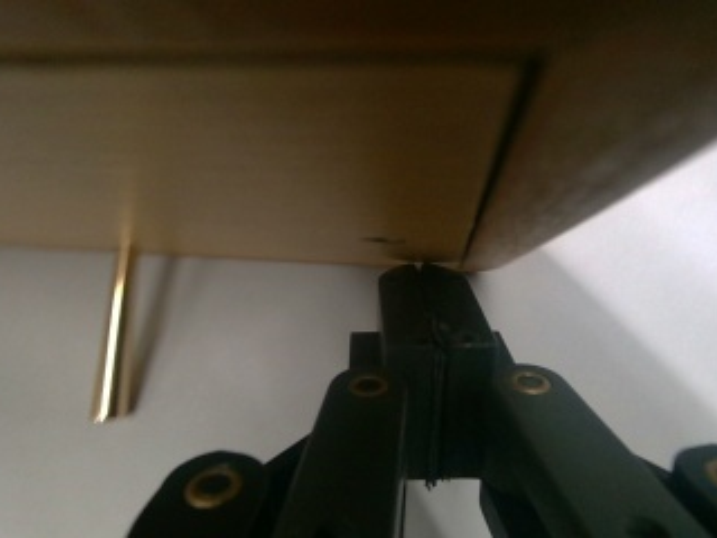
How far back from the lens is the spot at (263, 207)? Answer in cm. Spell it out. seven centimetres
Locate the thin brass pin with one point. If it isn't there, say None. (115, 337)
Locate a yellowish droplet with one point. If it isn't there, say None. None
